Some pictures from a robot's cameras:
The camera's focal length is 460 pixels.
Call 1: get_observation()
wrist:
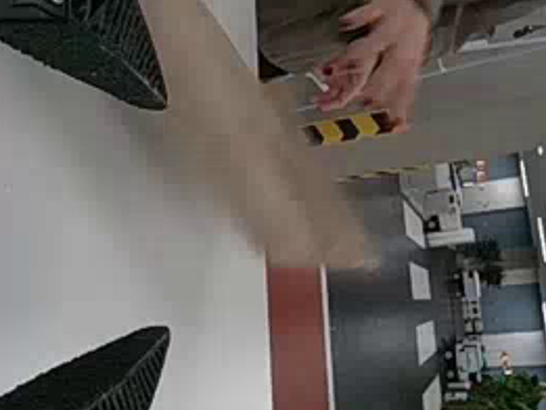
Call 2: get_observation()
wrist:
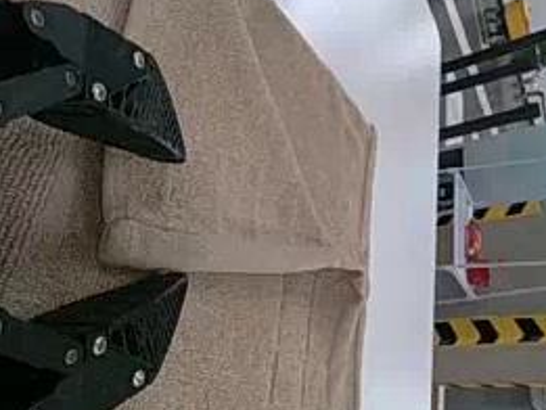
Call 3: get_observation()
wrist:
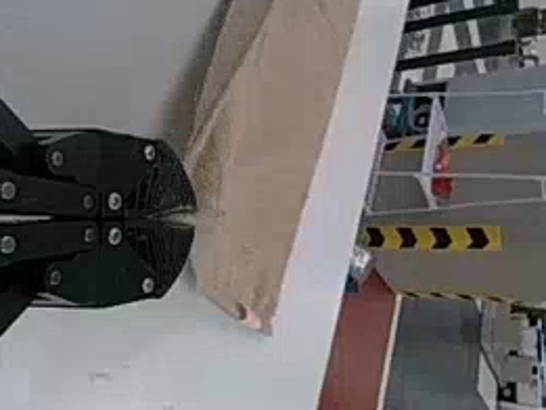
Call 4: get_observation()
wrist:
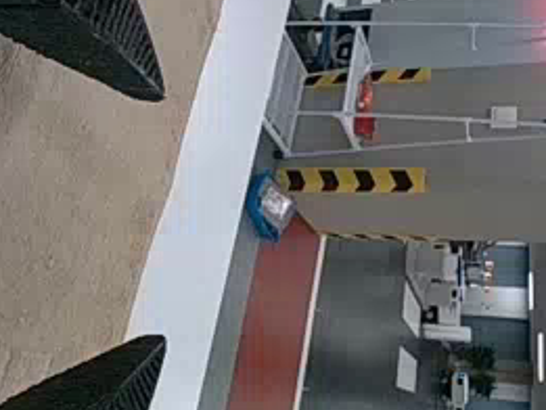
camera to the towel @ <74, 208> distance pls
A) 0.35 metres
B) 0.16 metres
A) 0.35 metres
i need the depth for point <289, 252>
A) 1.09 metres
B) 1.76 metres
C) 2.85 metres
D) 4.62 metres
C) 2.85 metres
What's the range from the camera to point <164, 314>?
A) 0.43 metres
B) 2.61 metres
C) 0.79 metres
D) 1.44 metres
A) 0.43 metres
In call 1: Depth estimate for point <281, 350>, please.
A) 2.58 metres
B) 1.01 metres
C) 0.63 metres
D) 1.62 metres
A) 2.58 metres
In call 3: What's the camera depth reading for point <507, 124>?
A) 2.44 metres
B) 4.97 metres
A) 2.44 metres
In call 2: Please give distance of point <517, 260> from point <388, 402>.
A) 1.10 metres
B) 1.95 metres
B) 1.95 metres
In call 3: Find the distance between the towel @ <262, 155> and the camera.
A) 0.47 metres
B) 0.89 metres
A) 0.47 metres
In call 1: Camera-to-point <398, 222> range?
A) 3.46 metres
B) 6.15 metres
B) 6.15 metres
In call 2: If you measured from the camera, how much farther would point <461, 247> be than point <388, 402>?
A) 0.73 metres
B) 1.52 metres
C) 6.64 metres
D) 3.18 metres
B) 1.52 metres
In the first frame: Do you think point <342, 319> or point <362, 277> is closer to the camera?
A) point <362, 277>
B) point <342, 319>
B) point <342, 319>
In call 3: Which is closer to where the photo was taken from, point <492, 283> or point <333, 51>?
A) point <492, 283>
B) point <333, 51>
B) point <333, 51>
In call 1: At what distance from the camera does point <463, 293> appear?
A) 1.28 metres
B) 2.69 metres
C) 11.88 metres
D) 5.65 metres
C) 11.88 metres
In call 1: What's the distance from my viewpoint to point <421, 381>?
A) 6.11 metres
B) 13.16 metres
A) 6.11 metres
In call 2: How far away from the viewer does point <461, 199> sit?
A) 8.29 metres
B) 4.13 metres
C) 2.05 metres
C) 2.05 metres
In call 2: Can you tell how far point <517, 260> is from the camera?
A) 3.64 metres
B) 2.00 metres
B) 2.00 metres
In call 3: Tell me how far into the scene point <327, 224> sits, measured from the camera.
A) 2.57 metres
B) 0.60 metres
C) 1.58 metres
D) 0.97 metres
B) 0.60 metres
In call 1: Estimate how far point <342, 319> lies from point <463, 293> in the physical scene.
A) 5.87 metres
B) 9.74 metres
B) 9.74 metres
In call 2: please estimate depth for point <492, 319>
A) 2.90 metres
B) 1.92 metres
B) 1.92 metres
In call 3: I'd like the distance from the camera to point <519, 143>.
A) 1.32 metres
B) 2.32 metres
B) 2.32 metres
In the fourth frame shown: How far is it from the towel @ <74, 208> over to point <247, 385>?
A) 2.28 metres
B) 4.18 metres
A) 2.28 metres
